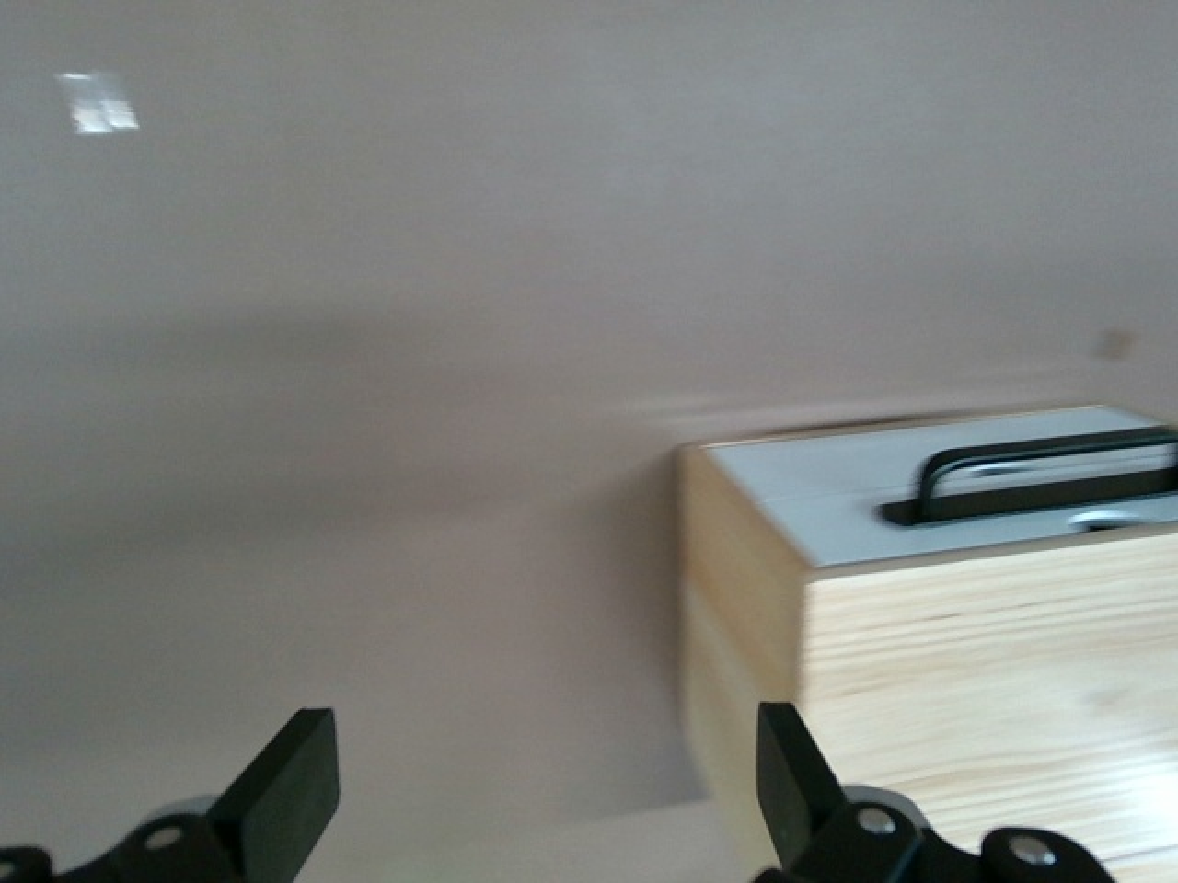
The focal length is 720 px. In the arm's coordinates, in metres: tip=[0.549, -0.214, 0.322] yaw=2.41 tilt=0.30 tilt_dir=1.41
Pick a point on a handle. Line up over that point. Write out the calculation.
Handle: pixel (1097, 442)
Going straight down, the gripper lands at: (496, 383)
Gap right in the picture ≈ 0.312 m
Gap up in the picture ≈ -0.013 m
Picture right, in the arm's axes = (cos(yaw), sin(yaw)) = (cos(2.41), sin(2.41)) = (-0.744, 0.668)
Picture up, in the arm's axes = (-sin(yaw), cos(yaw)) = (-0.668, -0.744)
Move = gap right × picture right + gap up × picture up = 0.312 × (-0.744, 0.668) + (-0.013) × (-0.668, -0.744) = (-0.223, 0.218) m
Target = tip + move = (0.549, -0.214) + (-0.223, 0.218) = (0.326, 0.004) m
Length of the move = √((-0.223)² + 0.218²) = 0.312 m
Lined up to begin with (within 0.02 m)? 0.312 ≥ 0.02, so no
